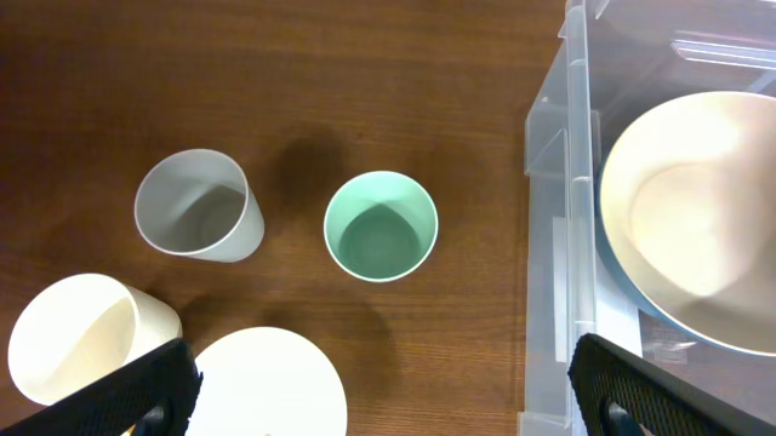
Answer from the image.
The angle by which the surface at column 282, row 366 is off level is 47°.
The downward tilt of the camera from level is 72°.
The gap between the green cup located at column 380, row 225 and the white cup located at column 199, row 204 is 0.049 m.
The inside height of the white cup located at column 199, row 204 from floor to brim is 0.079 m.
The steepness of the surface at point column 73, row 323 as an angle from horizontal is 89°.
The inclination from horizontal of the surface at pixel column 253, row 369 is 45°.
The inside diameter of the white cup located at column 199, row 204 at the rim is 0.072 m.
